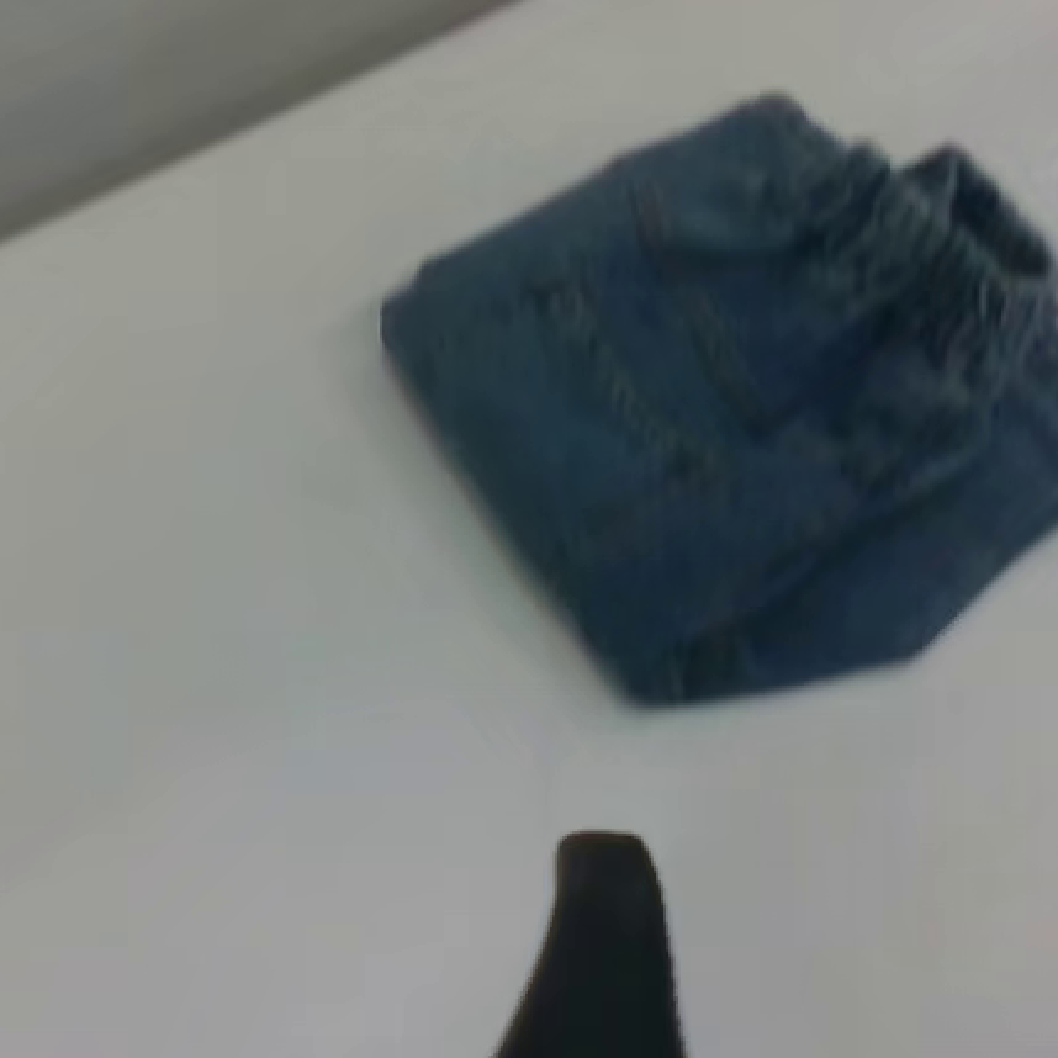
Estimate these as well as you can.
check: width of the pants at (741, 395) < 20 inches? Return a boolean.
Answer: true
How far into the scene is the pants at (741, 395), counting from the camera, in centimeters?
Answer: 62.4 centimeters
